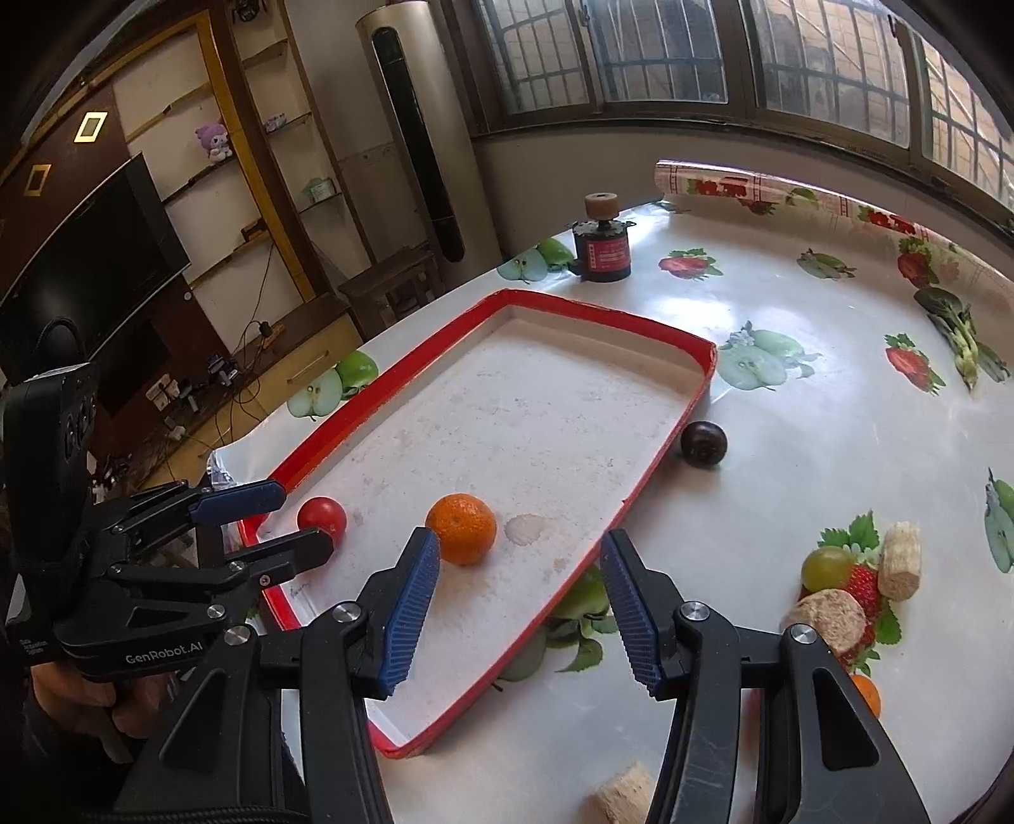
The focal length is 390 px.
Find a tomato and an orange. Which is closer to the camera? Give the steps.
Tomato: at (325, 513), depth ≈ 21.2 cm
Orange: at (462, 521), depth ≈ 18.5 cm
Depths: 18.5 < 21.2
Closer to the camera: orange
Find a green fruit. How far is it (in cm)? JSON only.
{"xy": [829, 565], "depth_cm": 13.3}
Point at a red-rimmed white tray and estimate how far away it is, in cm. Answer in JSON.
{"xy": [540, 404], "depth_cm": 27.1}
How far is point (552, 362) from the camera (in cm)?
29.8
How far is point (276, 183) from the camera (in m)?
1.302
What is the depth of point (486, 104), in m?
1.473
